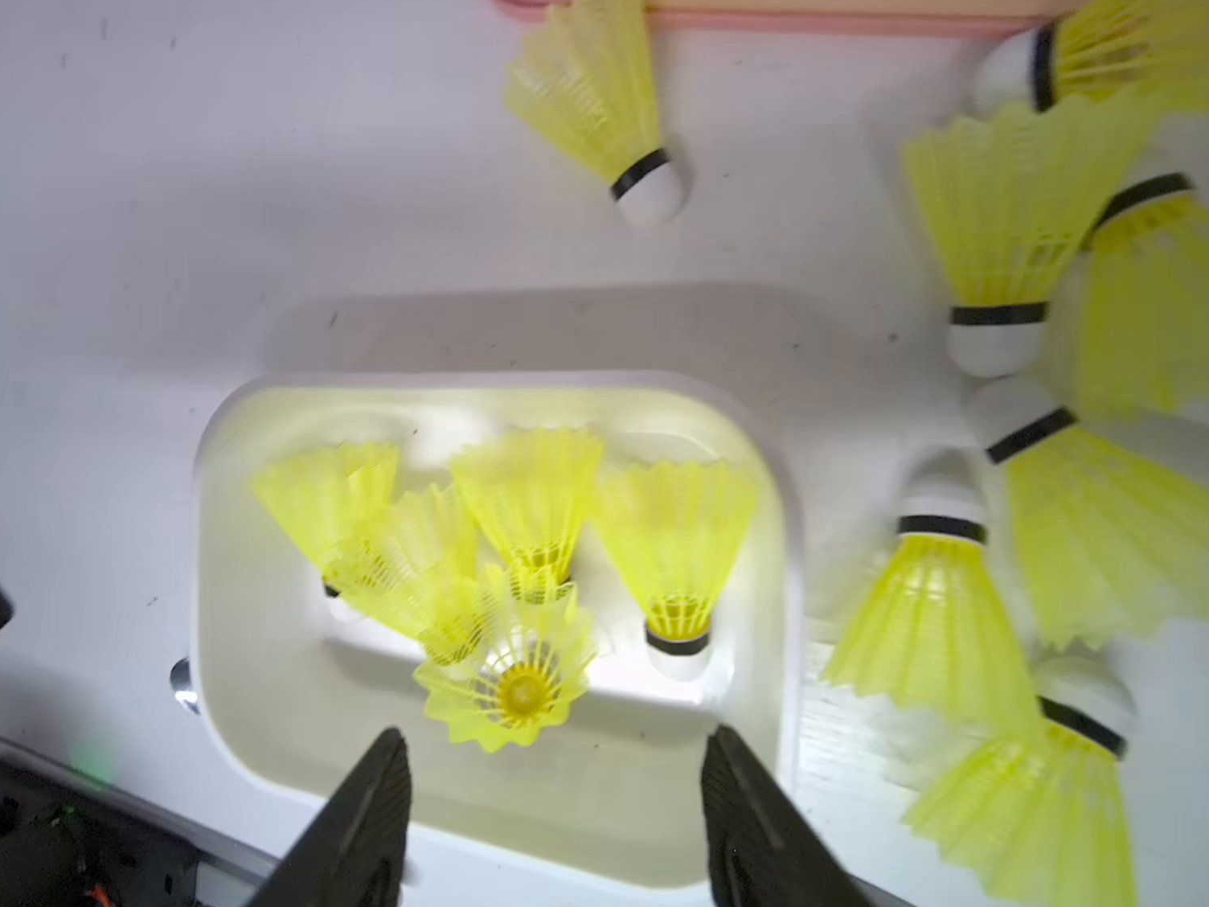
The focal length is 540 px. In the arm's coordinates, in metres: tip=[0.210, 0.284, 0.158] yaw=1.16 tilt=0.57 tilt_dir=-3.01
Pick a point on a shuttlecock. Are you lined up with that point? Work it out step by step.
Shuttlecock: at (578, 81)
Going straight down, the gripper lands at: (647, 598)
Gap right in the picture ≈ -0.025 m
Gap up in the picture ≈ 0.183 m
Picture right, in the arm's axes = (cos(yaw), sin(yaw)) = (cos(1.16), sin(1.16)) = (0.399, 0.917)
Picture up, in the arm's axes = (-sin(yaw), cos(yaw)) = (-0.917, 0.399)
Move = gap right · picture right + gap up · picture up = -0.025 · (0.399, 0.917) + 0.183 · (-0.917, 0.399) = (-0.178, 0.050) m
Target = tip + move = (0.210, 0.284) + (-0.178, 0.050) = (0.032, 0.334) m
Distance to move = √((-0.178)² + 0.050²) = 0.185 m
Lined up (within 0.02 m)? 0.185 ≥ 0.02, so no
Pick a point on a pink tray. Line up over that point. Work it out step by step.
Pink tray: at (771, 4)
Going straight down, the gripper lands at: (647, 598)
Gap right in the picture ≈ 0.045 m
Gap up in the picture ≈ 0.213 m
Picture right, in the arm's axes = (cos(yaw), sin(yaw)) = (cos(1.16), sin(1.16)) = (0.399, 0.917)
Picture up, in the arm's axes = (-sin(yaw), cos(yaw)) = (-0.917, 0.399)
Move = gap right · picture right + gap up · picture up = 0.045 · (0.399, 0.917) + 0.213 · (-0.917, 0.399) = (-0.177, 0.126) m
Target = tip + move = (0.210, 0.284) + (-0.177, 0.126) = (0.033, 0.410) m
Distance to move = √((-0.177)² + 0.126²) = 0.217 m
Lined up already (within 0.02 m)? 0.217 ≥ 0.02, so no
